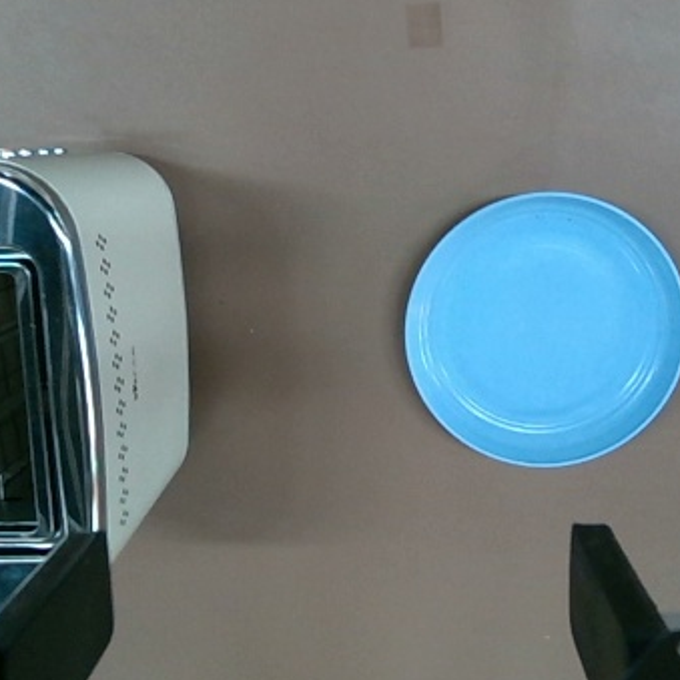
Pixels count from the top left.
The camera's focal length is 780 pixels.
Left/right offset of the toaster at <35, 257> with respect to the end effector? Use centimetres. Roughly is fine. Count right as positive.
-17
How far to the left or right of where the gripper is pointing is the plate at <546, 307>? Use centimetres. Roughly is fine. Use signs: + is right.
+12
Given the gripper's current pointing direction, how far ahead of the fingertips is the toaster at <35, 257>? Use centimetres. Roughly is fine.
22
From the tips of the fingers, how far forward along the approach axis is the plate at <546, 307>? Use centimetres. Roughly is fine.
39
